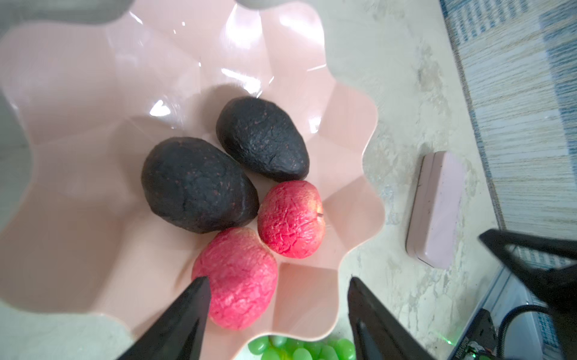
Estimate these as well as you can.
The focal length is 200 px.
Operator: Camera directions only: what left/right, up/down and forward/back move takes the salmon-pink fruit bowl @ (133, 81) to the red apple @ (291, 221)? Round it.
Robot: Right by 4 inches, down by 4 inches and forward by 0 inches
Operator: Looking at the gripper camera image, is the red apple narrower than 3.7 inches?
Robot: Yep
